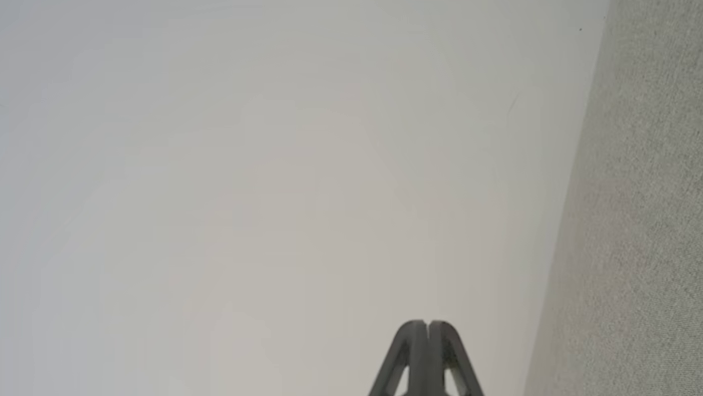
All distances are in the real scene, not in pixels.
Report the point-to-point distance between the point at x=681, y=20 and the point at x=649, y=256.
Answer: 114mm
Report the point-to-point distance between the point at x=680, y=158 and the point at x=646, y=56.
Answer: 72mm
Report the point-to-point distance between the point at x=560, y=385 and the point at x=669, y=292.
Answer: 179mm
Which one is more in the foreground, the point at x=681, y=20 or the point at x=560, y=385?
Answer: the point at x=681, y=20
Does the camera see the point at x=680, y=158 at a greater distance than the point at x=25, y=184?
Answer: nope
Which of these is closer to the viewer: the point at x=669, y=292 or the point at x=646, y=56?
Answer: the point at x=669, y=292
